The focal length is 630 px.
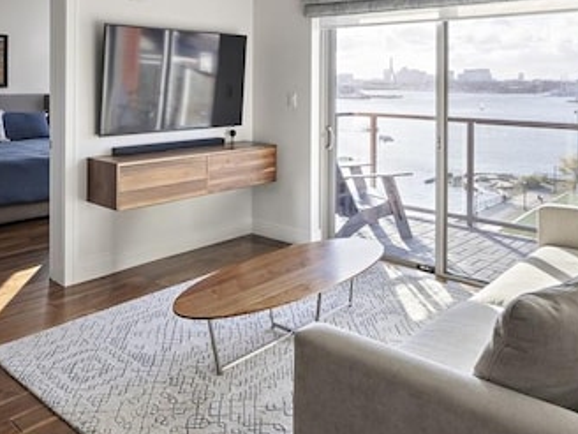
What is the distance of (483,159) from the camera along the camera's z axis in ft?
13.5

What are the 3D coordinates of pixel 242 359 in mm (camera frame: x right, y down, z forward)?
(-223, 671, 3029)

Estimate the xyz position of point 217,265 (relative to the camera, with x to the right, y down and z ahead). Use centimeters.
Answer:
(-53, 35, 466)

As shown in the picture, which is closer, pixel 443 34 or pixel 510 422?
pixel 510 422

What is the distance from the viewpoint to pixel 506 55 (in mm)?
3869

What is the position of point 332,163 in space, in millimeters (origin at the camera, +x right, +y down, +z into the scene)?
(348, -438, 5023)

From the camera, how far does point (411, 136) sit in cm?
446

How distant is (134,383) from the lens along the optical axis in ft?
9.29

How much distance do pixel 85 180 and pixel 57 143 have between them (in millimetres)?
305

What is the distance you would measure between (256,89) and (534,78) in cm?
232

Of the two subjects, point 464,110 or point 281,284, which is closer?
point 281,284

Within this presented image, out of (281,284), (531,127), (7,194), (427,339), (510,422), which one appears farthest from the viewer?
(7,194)

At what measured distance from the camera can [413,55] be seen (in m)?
4.33

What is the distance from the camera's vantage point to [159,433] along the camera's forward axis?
2.44 metres

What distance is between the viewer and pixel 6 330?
343 centimetres

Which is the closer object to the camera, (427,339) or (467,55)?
(427,339)

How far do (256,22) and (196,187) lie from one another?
1.58 meters

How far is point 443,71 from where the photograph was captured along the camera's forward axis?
4162 mm

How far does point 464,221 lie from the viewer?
430cm

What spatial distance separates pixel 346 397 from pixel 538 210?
2659 mm

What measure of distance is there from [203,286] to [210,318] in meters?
0.41

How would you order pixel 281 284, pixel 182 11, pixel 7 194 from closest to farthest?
pixel 281 284 < pixel 182 11 < pixel 7 194

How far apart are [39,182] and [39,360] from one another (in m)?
3.14
